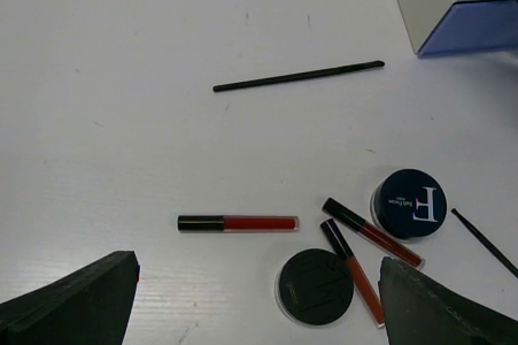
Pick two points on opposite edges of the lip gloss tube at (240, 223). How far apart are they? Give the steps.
True size ≈ 10.4 cm
Edge pixels: (177, 223), (298, 223)
Size in pixels = 298 − 177 = 121 px
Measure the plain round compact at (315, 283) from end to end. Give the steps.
True size ≈ 6.1 cm
Edge pixels: (315, 248), (315, 324)
Size in pixels = 324 − 248 = 76 px
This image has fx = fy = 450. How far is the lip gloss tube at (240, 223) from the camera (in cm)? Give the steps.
Depth = focal length × true size / size in pixels = 450 × 10.4 / 121 = 38.7 cm
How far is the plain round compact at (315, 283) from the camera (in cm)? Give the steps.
Depth = focal length × true size / size in pixels = 450 × 6.1 / 76 = 36.1 cm
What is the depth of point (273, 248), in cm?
39.6
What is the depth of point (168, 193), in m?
0.40
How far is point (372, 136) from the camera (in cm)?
44.0
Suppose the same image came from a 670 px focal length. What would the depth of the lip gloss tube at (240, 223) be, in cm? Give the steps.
Depth = focal length × true size / size in pixels = 670 × 10.4 / 121 = 57.6 cm
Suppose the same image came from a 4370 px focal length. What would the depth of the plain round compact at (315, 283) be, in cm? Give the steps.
Depth = focal length × true size / size in pixels = 4370 × 6.1 / 76 = 350.8 cm
